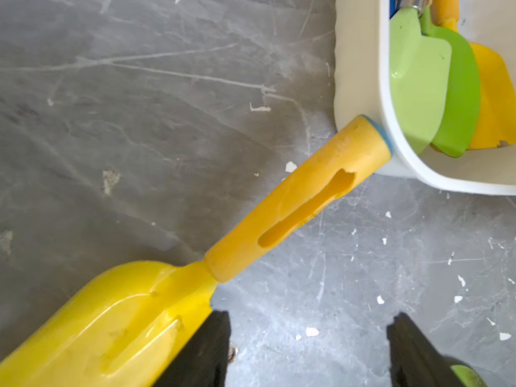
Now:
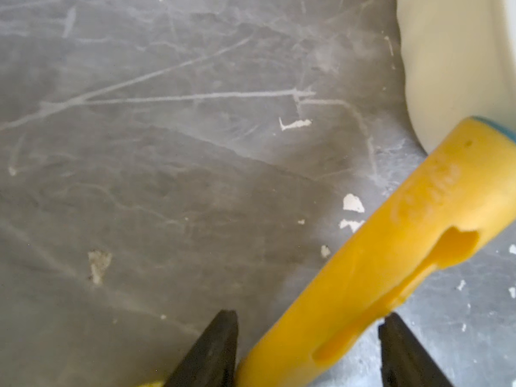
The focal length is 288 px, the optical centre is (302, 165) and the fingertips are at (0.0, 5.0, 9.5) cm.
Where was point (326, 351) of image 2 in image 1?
[266, 240]
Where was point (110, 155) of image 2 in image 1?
[126, 105]
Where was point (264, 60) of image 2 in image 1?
[244, 61]
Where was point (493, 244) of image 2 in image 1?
[376, 207]
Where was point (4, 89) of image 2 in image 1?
[50, 41]
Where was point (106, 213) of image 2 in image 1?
[119, 145]
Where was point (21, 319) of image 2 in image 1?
[46, 210]
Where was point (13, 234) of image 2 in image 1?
[46, 148]
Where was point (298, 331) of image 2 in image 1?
[254, 225]
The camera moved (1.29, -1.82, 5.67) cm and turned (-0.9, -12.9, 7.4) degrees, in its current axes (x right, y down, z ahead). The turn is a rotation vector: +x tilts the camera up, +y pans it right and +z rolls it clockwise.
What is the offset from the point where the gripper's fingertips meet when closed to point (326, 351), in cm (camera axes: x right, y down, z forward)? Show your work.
Match in image 1: (266, 240)
Lens distortion: small
With the camera's turn undone = (266, 240) rotated by (0.9, 12.9, -7.4) degrees = (341, 235)
Parallax in y = 235 - 351 = -116 px
Pixels from centre = 235 - 165 = 70 px
Depth = (focal length × move down - pixels from centre × move ahead) / parallax = (288 × (-1.82) - 70 × 5.67) / (-116) = (-524.16 - 396.9) / (-116) = -921.06 / (-116) = 7.9 cm
Right of the camera ≈ 0.7 cm
Down from the camera ≈ 4.8 cm
Offset = (right, down, depth) - fingertips = (0.7, 4.8, 7.9) - (0.0, 5.0, 9.5) = (0.7, -0.2, -1.6) cm
Would the fingertips close on that exact spot? yes
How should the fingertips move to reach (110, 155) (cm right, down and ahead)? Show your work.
Match in image 1: (126, 105)
Lens distortion: small
With the camera's turn undone = (126, 105) rotated by (0.9, 12.9, -7.4) degrees = (199, 124)
Parallax in x = 199 - 110 = 89 px
Pixels from centre = 199 - 302 = -103 px
Depth = (focal length × move right - pixels from centre × move ahead) / parallax = (288 × 1.29 - (-103) × 5.67) / 89 = (371.52 - (-584.01)) / 89 = 955.53 / 89 = 10.7 cm
Right of the camera = (x - centre x) × depth / focal length = (110 - 302) × 10.7 / 288 = -7.1 cm
Down from the camera = (y - centre y) × depth / focal length = (155 - 165) × 10.7 / 288 = -0.4 cm
Offset = (right, down, depth) - fingertips = (-7.1, -0.4, 10.7) - (0.0, 5.0, 9.5) = (-7.1, -5.4, 1.2) cm
Would the fingertips close on that exact spot? no
